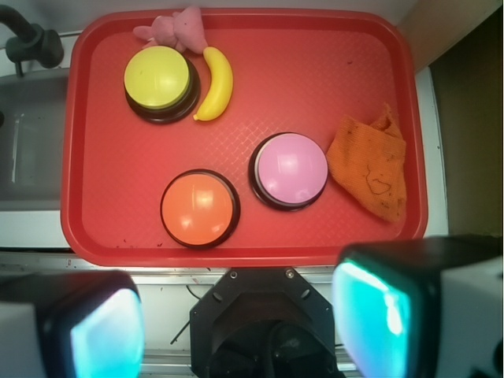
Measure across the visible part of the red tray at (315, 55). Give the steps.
Real size ≈ 41.9 cm
Edges: (64, 138), (421, 138)
Size in pixels = 421 - 64 = 357 px
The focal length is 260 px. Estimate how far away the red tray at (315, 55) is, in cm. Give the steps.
Distance = focal length * real size / size in pixels = 260 * 41.9 / 357 = 30.5 cm
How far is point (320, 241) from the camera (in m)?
0.30
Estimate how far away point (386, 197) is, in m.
0.27
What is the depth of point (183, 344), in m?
0.30
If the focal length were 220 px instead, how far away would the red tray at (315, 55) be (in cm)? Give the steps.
Distance = focal length * real size / size in pixels = 220 * 41.9 / 357 = 25.8 cm
